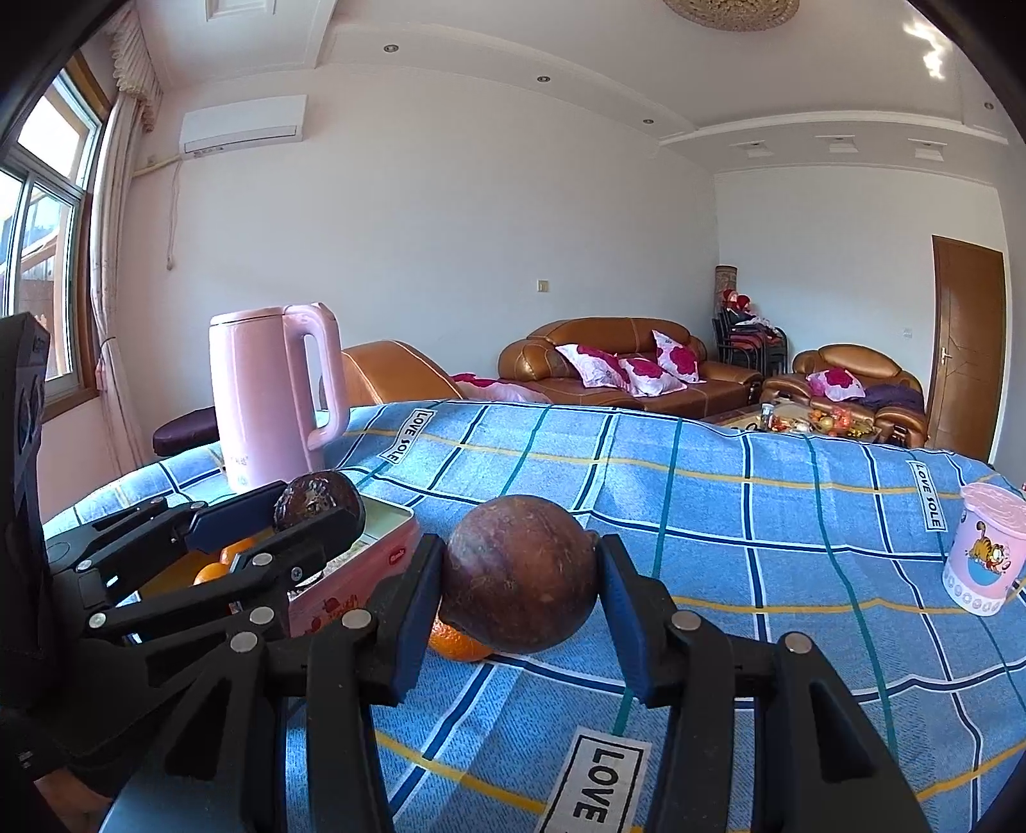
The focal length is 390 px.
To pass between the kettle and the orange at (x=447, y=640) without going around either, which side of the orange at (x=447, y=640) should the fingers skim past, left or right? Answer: Left
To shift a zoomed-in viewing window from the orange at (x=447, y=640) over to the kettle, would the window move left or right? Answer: Left
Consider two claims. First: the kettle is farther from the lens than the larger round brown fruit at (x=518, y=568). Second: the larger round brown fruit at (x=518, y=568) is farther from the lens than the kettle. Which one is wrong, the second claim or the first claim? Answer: The second claim
